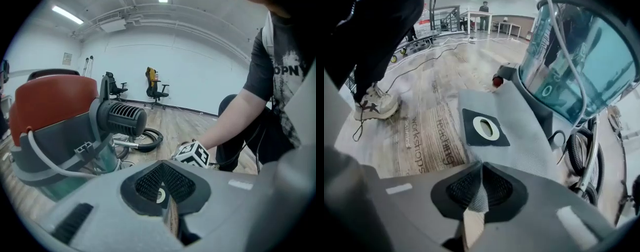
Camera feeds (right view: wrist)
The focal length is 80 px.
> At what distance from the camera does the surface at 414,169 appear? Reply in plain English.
The camera sees the surface at 414,169 at a depth of 0.179 m.
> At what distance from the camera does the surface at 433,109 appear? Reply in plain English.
The camera sees the surface at 433,109 at a depth of 0.269 m.
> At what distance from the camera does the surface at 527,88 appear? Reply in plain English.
The camera sees the surface at 527,88 at a depth of 0.196 m.
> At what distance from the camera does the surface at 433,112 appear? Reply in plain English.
The camera sees the surface at 433,112 at a depth of 0.263 m.
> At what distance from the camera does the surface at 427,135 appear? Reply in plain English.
The camera sees the surface at 427,135 at a depth of 0.226 m.
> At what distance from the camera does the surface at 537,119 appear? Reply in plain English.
The camera sees the surface at 537,119 at a depth of 0.191 m.
